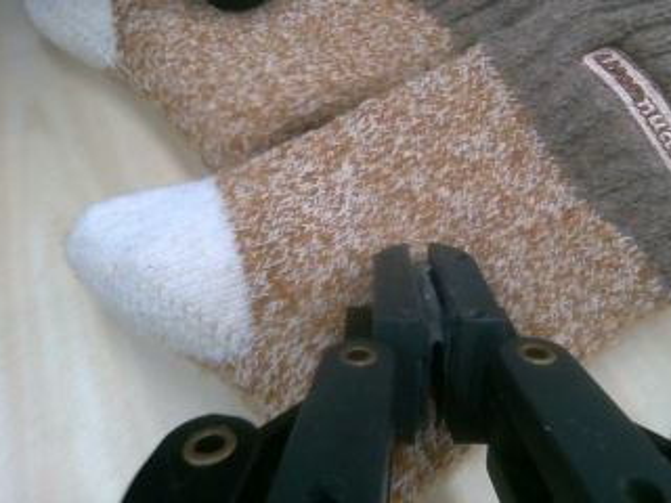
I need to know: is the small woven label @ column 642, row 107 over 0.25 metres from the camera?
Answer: No
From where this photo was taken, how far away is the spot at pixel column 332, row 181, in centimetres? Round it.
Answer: 11
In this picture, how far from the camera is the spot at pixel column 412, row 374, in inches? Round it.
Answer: 3
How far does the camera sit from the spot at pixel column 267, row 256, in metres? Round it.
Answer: 0.10
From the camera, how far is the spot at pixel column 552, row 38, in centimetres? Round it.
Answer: 12
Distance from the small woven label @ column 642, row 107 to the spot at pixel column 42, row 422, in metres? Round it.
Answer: 0.17
